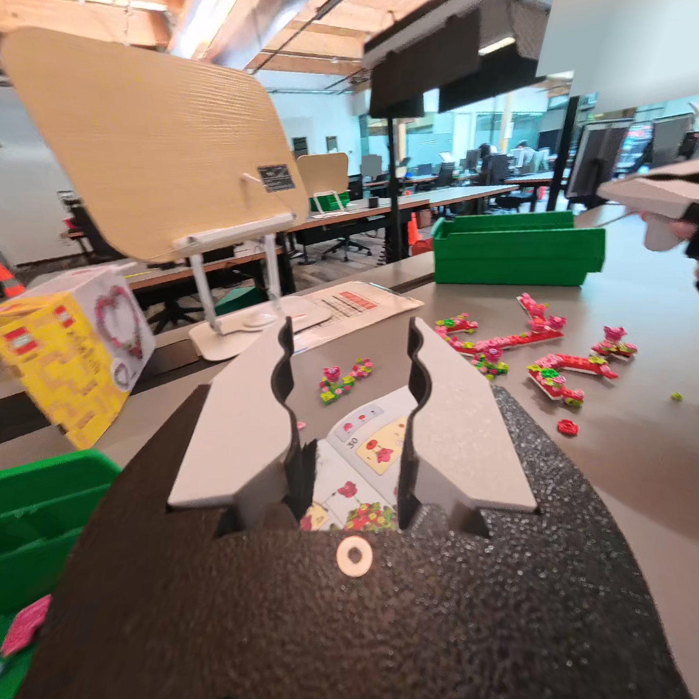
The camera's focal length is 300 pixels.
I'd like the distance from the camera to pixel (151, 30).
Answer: About 4.418 metres.
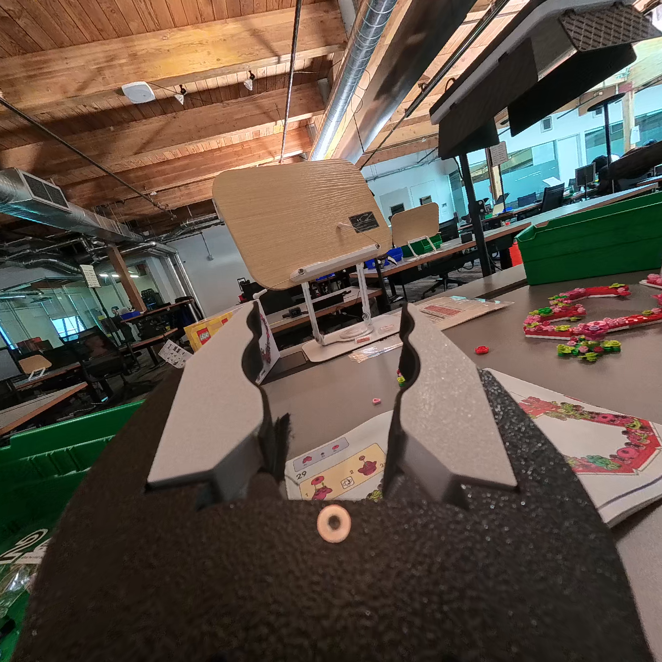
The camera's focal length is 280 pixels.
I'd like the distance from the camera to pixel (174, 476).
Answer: About 0.060 metres.
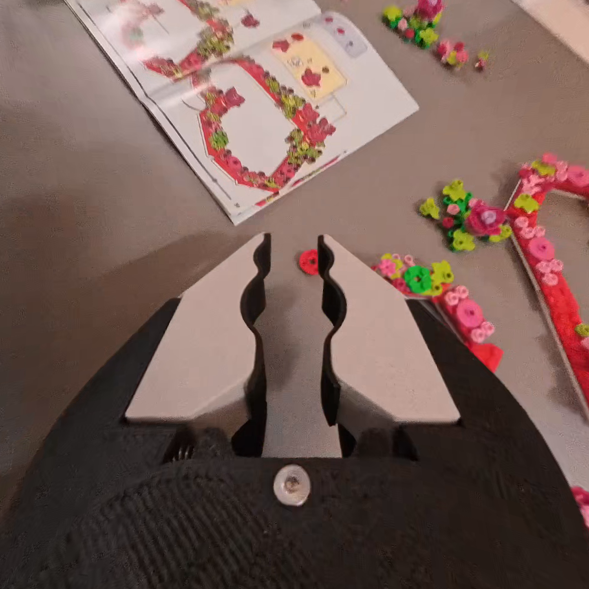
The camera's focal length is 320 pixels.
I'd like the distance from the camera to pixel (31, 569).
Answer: About 0.048 metres.
